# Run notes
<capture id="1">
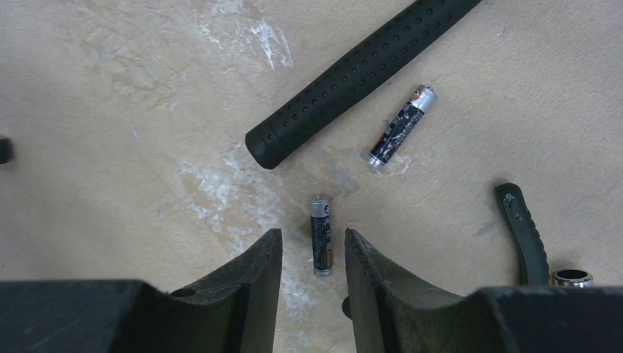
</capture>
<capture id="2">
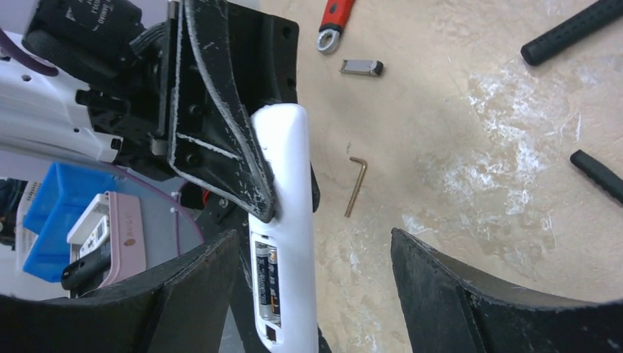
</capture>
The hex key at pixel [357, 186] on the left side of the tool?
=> Nope.
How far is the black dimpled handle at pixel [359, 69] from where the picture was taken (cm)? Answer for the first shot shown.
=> 13.3 centimeters.
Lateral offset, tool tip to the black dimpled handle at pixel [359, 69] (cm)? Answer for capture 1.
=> 2.0 centimeters right.
